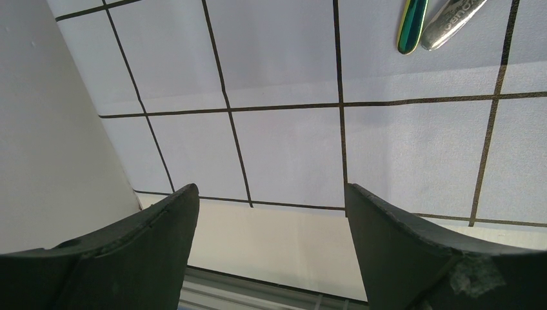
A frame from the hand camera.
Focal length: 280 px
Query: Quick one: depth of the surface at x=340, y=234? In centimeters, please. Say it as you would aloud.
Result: Twenty-three centimetres.
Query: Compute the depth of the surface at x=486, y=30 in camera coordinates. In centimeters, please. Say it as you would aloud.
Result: Fourteen centimetres.
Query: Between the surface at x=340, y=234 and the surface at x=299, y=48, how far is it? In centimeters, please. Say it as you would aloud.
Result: Fifteen centimetres.
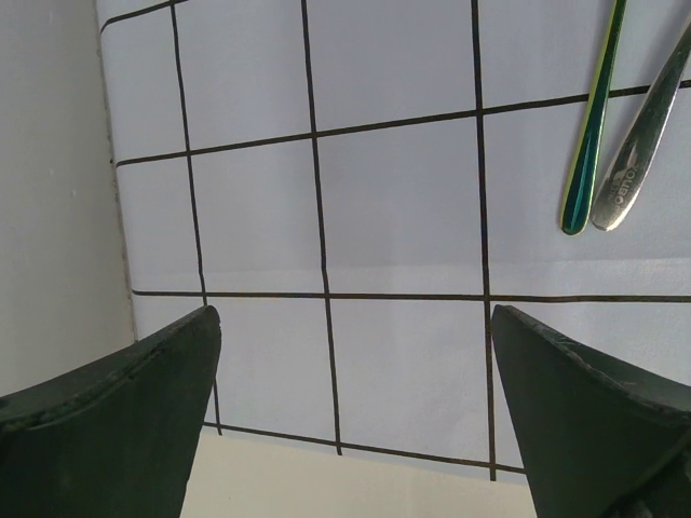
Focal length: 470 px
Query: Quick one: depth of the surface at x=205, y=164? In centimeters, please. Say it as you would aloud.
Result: Twenty-seven centimetres.
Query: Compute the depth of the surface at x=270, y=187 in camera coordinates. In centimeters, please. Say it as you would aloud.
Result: Twenty-five centimetres.
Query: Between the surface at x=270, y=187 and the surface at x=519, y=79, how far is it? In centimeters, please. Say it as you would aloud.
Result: Thirteen centimetres.
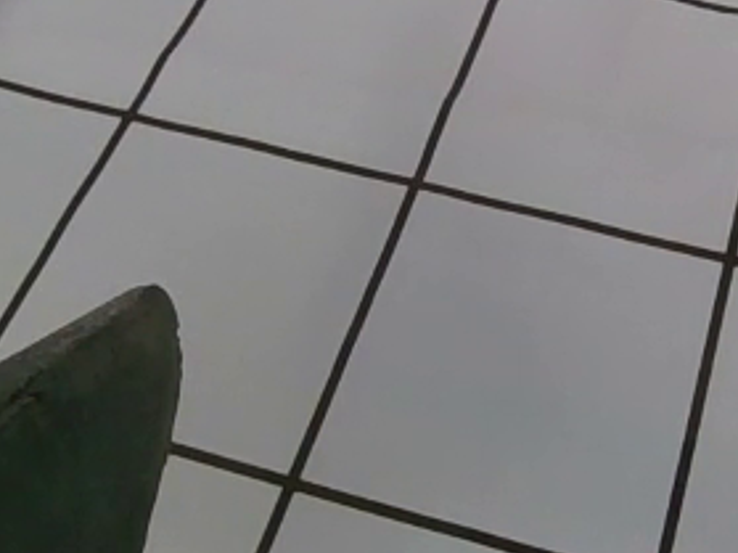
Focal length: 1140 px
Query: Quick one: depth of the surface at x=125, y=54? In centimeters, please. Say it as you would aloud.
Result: Thirty-three centimetres.
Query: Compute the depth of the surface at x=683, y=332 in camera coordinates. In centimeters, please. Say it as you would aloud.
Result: Twenty-six centimetres.
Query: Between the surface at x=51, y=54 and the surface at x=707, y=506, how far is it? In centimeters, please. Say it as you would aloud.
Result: Twenty-two centimetres.
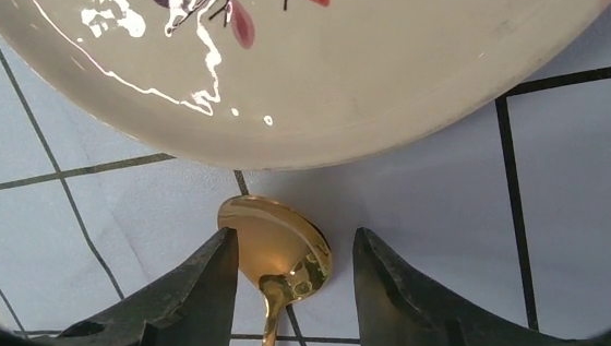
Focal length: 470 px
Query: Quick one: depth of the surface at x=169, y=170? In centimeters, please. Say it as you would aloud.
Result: Seventeen centimetres.
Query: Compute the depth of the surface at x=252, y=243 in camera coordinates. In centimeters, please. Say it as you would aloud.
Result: Sixteen centimetres.
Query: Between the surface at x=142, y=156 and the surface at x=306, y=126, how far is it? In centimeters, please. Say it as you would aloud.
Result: Seven centimetres.
